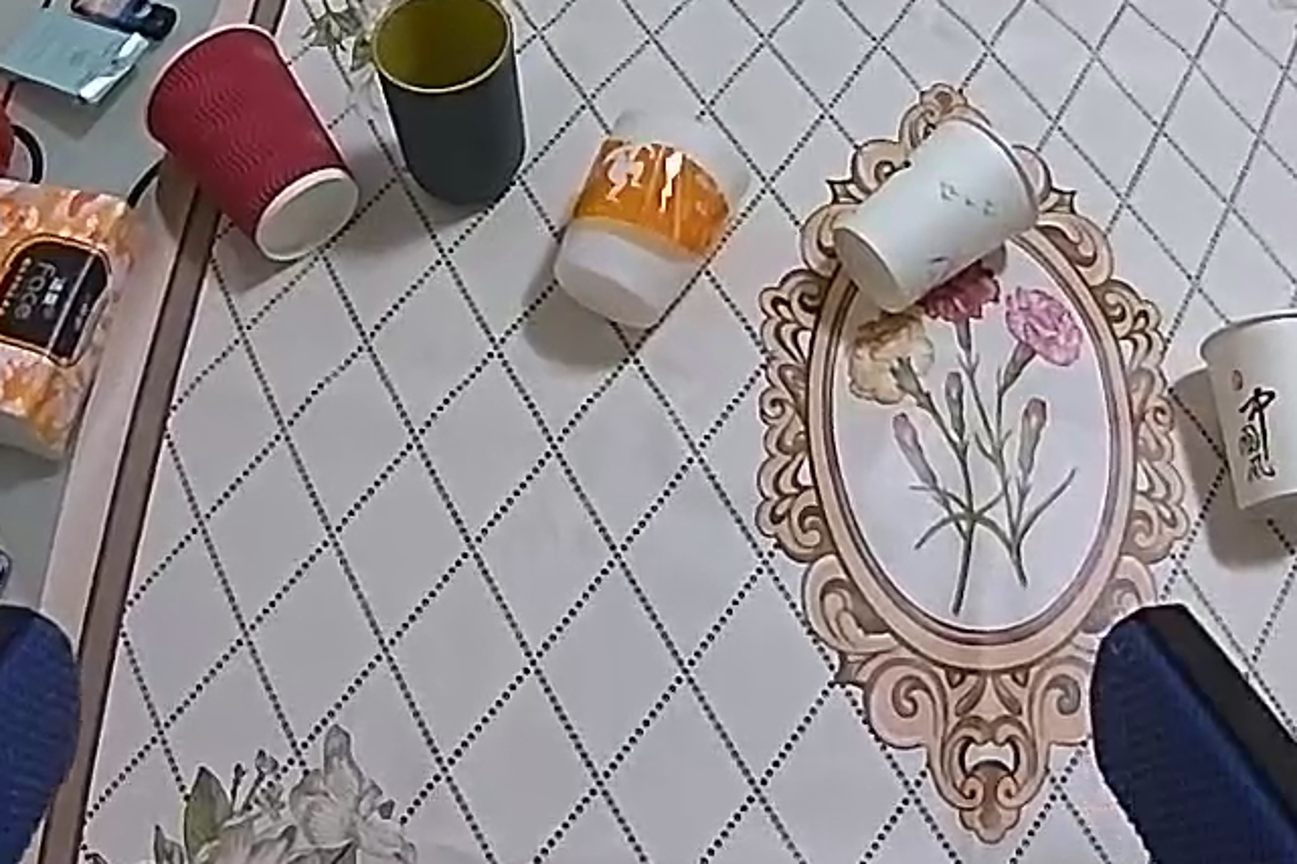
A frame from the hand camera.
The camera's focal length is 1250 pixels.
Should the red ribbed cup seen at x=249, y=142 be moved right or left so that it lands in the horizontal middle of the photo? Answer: right
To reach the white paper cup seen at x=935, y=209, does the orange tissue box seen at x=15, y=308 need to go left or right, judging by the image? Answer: right
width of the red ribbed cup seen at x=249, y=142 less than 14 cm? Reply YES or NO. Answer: YES
